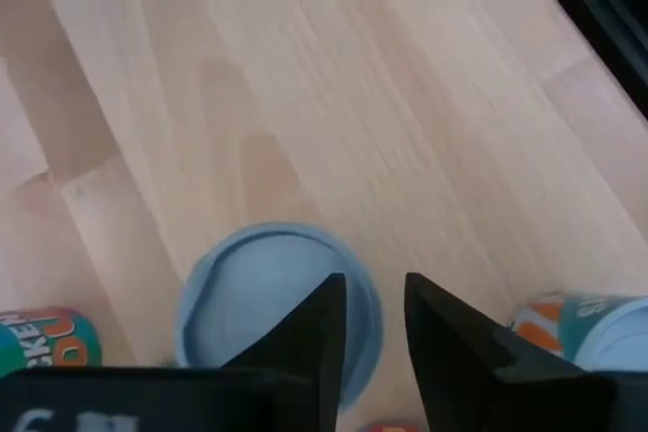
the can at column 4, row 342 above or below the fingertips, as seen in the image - below
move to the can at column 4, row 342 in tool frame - left by 15.6cm; down by 5.3cm; forward by 4.3cm
